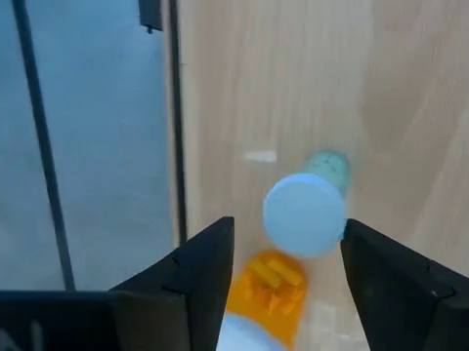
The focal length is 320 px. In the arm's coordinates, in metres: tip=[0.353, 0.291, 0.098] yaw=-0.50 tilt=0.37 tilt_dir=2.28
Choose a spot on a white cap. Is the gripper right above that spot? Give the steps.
White cap: at (304, 209)
Going straight down, the gripper lands at: (289, 234)
Error right in the picture: about 0.007 m
Error up in the picture: about 0.013 m
Picture right, in the arm's axes = (cos(yaw), sin(yaw)) = (cos(-0.50), sin(-0.50)) = (0.878, -0.479)
Picture up, in the arm's axes = (-sin(yaw), cos(yaw)) = (0.479, 0.878)
Move = error right * picture right + error up * picture up = 0.007 * (0.878, -0.479) + 0.013 * (0.479, 0.878) = (0.012, 0.008) m
New position = tip + move = (0.353, 0.291) + (0.012, 0.008) = (0.365, 0.299) m
Distance to move = sqrt(0.012^2 + 0.008^2) = 0.014 m
Lined up (within 0.02 m)? 0.014 < 0.02, so yes
